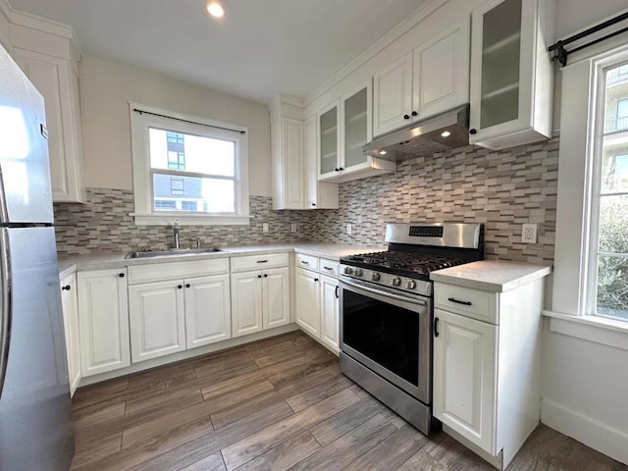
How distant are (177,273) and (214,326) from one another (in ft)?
1.89

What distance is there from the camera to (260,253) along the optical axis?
8.45 feet

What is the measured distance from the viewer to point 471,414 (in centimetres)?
132

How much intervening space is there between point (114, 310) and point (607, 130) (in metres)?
3.23

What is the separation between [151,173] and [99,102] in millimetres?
680

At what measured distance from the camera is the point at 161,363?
2236 mm

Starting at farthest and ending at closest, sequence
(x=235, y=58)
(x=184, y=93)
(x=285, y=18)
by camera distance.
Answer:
(x=184, y=93), (x=235, y=58), (x=285, y=18)

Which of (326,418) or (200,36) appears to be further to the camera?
(200,36)

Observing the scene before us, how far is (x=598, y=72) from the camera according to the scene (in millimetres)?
1372

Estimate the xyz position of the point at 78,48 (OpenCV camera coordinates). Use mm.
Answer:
(-1865, -1477, 2141)

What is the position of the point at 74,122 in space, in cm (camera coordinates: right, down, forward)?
(-182, -86, 205)

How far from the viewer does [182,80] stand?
2.69 metres

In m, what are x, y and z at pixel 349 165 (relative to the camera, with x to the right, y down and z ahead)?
(0.33, -0.65, 2.51)

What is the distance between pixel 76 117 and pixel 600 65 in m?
3.38

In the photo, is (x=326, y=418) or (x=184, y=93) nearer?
(x=326, y=418)

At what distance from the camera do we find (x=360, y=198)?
2.86 m

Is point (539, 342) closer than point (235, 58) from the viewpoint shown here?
Yes

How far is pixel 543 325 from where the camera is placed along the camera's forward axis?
1565 mm

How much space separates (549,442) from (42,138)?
2843mm

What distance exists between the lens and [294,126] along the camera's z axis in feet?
10.1

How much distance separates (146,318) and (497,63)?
2.87 metres

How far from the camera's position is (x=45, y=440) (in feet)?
3.15

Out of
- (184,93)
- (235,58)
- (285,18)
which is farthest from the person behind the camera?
(184,93)
